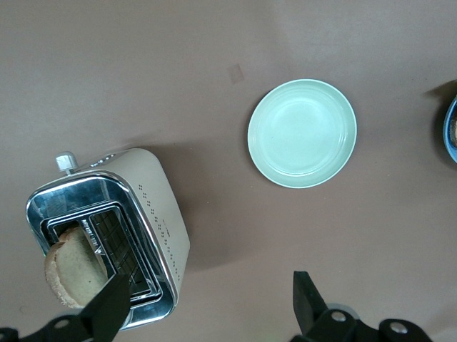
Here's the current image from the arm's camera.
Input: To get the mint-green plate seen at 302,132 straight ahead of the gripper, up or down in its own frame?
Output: up
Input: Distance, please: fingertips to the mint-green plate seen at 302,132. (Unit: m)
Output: 0.405 m
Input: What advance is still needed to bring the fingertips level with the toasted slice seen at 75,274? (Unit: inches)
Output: 7.4 in
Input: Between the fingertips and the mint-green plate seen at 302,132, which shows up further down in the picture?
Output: the fingertips
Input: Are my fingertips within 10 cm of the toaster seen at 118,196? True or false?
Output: false
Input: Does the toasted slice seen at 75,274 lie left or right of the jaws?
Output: left
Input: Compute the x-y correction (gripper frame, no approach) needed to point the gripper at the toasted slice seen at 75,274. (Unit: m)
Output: left by 0.194 m and down by 0.087 m
